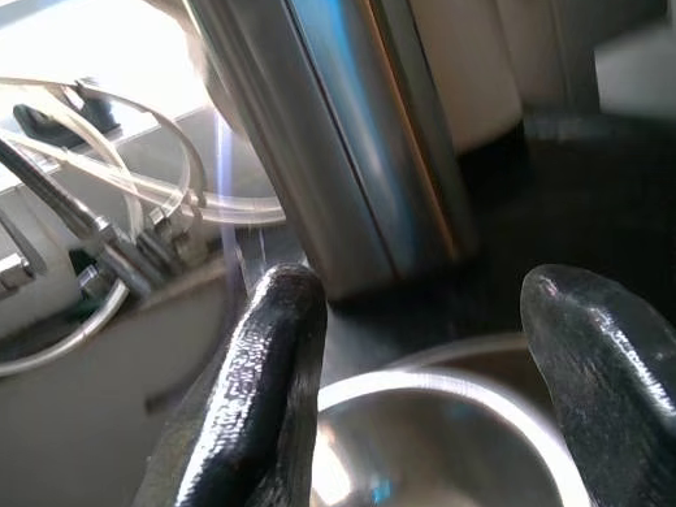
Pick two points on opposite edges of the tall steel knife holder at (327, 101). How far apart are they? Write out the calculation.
Physical size ≈ 11.0 cm
Endpoints: (245, 128), (428, 70)
Apparent size = √((428 - 245)² + (128 - 70)²) = 192 px
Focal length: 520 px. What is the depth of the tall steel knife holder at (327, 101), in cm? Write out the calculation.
Distance = focal length × physical size / apparent size = 520 × 11.0 / 192 = 29.8 cm
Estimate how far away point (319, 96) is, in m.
0.278
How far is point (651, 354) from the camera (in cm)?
6.4
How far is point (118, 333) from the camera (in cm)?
48.1
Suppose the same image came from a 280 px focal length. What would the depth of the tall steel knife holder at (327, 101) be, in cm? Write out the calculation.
Distance = focal length × physical size / apparent size = 280 × 11.0 / 192 = 16.0 cm
